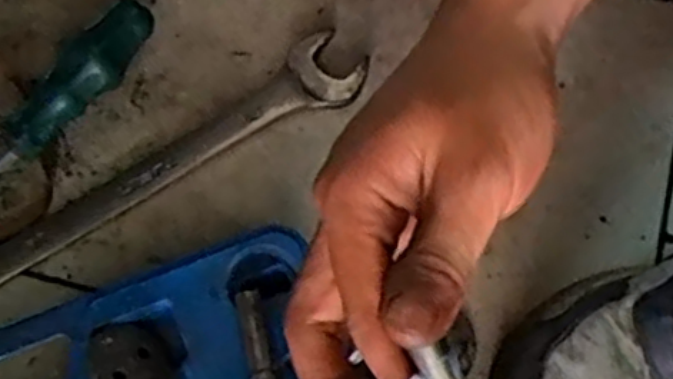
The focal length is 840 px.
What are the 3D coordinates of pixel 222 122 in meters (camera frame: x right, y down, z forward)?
(-0.060, -0.035, 0.443)

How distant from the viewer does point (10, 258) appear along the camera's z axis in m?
0.415

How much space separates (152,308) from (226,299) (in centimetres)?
3.6

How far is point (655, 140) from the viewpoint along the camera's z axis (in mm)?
454

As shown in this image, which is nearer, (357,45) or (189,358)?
(189,358)

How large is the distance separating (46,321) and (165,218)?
7.8cm

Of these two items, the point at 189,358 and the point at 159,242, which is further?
the point at 159,242

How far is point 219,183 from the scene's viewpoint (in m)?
0.436

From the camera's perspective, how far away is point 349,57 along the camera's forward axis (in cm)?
46.0

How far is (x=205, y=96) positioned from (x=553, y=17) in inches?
8.65

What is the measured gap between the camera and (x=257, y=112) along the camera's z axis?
44.3cm

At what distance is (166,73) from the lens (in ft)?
1.471

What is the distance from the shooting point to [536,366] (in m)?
0.373

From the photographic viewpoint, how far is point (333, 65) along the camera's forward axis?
1.502ft

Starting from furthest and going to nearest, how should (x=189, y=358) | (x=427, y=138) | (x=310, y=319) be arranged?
(x=189, y=358) > (x=310, y=319) > (x=427, y=138)

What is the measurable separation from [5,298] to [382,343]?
0.236 m

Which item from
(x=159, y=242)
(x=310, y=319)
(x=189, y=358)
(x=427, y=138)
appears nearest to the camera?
(x=427, y=138)

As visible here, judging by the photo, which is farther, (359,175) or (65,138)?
(65,138)

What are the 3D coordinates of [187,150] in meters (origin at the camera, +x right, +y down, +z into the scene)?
(-0.077, -0.020, 0.436)

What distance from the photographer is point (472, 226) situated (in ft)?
0.825

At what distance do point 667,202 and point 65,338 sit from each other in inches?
12.17

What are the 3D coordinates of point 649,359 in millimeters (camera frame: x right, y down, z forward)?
(136, 74, 368)

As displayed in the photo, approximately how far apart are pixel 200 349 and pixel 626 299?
19.3 cm
